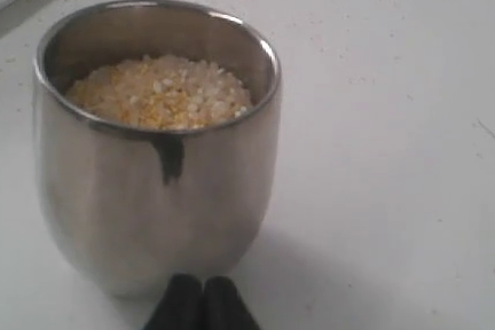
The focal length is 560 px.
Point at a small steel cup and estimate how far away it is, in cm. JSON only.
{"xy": [143, 205], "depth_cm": 14.3}
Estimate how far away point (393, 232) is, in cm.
22.0
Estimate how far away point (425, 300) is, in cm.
19.7
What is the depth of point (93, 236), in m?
0.154
